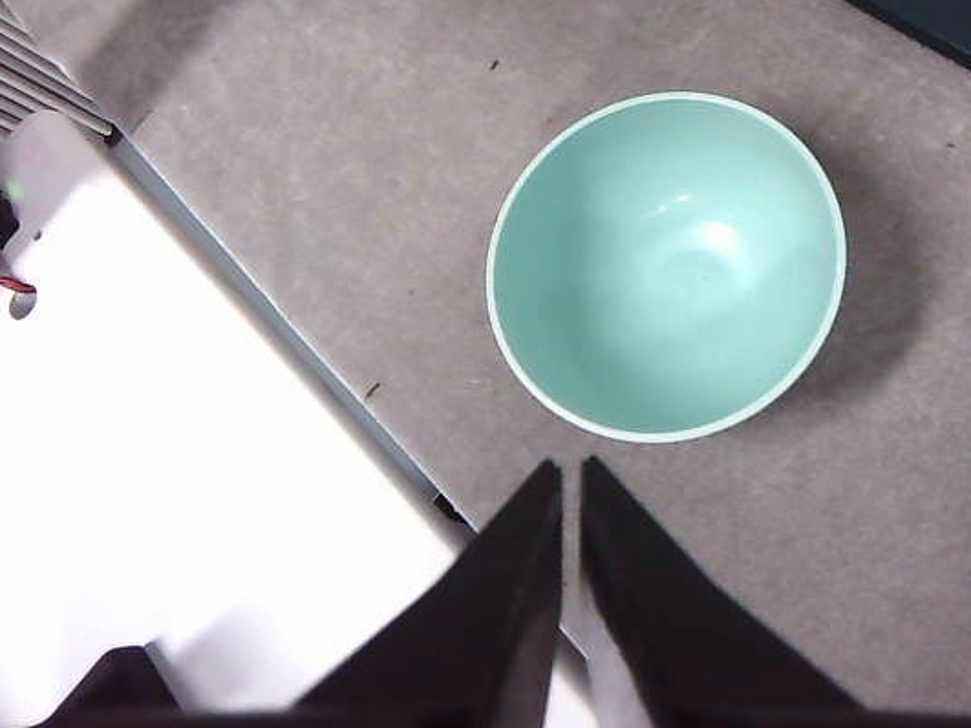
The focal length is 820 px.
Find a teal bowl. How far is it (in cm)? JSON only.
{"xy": [666, 264], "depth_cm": 32.2}
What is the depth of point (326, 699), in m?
0.068
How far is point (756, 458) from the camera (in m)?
0.295
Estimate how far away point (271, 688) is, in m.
0.327
